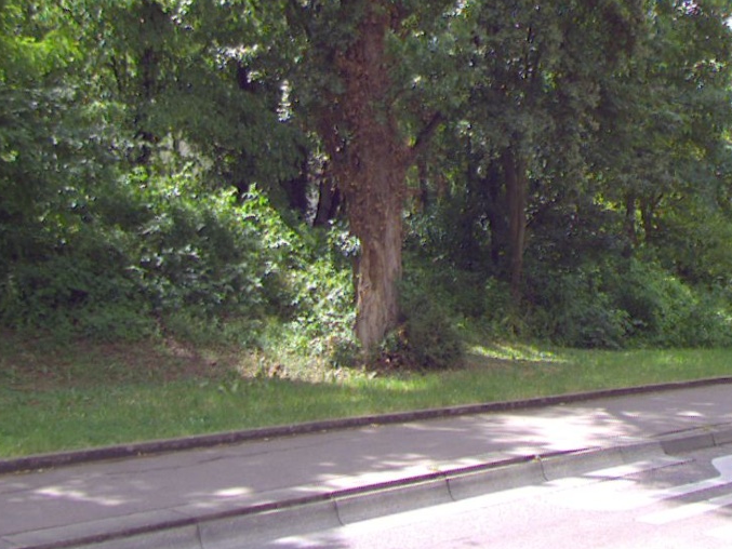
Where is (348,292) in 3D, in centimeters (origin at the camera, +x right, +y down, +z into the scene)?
(-27, 25, 1534)

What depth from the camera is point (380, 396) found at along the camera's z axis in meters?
10.3

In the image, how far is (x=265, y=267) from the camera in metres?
15.1

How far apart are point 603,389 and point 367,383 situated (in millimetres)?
2557

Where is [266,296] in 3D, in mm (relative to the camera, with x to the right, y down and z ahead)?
(-1379, 299, 14752)

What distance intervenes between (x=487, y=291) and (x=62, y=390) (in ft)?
33.2

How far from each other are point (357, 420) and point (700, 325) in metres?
14.0

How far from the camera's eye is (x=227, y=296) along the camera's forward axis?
14822 mm

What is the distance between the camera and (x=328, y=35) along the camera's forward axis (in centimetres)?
1300

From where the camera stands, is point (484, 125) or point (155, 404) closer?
point (155, 404)

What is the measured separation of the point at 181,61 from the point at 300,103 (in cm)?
1106

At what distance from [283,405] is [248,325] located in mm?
4756

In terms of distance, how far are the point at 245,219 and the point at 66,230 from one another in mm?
3484

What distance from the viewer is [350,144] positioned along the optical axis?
1337cm

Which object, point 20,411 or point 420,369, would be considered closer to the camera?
point 20,411

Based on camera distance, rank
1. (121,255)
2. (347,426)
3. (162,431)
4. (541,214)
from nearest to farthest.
1. (162,431)
2. (347,426)
3. (121,255)
4. (541,214)

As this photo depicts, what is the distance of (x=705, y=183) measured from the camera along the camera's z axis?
2360 cm

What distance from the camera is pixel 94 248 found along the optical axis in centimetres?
1443

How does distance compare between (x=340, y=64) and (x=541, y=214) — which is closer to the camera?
(x=340, y=64)

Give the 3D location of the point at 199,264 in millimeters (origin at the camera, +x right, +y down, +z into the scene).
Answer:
(-2389, -145, 15240)

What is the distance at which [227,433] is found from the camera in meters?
8.31

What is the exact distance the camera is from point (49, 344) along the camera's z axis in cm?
1253

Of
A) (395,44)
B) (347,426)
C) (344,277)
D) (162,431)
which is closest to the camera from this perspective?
(162,431)
